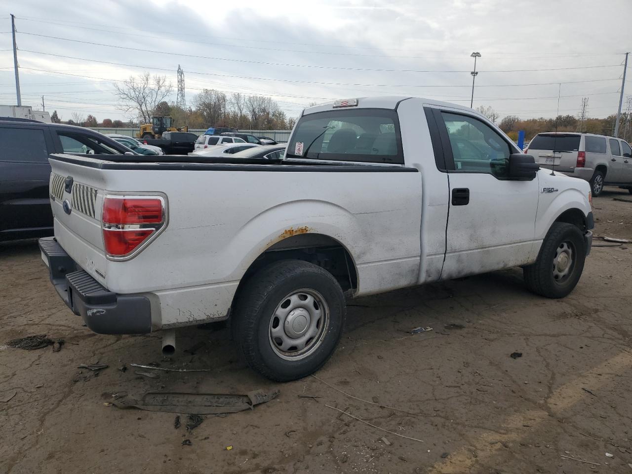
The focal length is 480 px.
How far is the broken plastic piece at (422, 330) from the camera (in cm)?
422.3
